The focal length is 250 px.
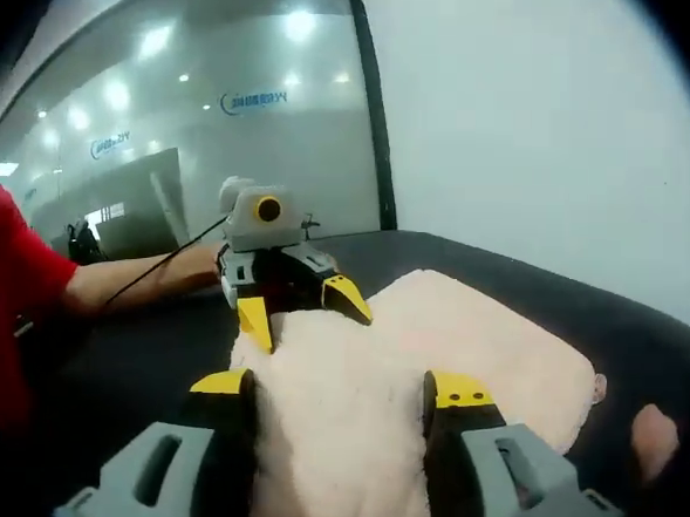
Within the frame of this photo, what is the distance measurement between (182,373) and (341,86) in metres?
0.973

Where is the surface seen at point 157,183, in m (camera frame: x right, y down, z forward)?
(-0.701, -0.283, 0.702)

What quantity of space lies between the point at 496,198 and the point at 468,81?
0.268 m

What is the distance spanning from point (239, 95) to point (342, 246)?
2.234ft

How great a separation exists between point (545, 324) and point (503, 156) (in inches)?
13.65

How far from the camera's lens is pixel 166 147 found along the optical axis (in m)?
0.680

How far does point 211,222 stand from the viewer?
0.796 metres

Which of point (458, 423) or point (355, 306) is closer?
point (458, 423)

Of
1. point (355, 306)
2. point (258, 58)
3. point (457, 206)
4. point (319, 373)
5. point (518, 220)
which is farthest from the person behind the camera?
point (258, 58)

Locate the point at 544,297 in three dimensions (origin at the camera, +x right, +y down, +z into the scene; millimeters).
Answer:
(241, 46, 226)

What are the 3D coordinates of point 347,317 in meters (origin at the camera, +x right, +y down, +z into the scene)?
(0.002, 0.049, 0.203)

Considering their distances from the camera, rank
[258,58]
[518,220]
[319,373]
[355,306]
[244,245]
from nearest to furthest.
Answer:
[319,373] → [355,306] → [244,245] → [518,220] → [258,58]

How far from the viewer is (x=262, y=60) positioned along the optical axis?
67.6 cm

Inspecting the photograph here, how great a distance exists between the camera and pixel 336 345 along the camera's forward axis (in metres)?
0.154

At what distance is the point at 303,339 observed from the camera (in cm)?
16.1

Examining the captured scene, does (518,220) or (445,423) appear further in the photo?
(518,220)

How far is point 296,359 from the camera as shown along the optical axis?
0.454 feet

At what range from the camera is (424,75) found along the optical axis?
0.515m

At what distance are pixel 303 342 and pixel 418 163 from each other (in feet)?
2.174

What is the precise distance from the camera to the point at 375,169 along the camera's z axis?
0.878 m

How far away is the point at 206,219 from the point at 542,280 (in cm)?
95.3

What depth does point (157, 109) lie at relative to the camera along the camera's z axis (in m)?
0.622

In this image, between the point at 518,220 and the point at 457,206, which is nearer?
the point at 518,220
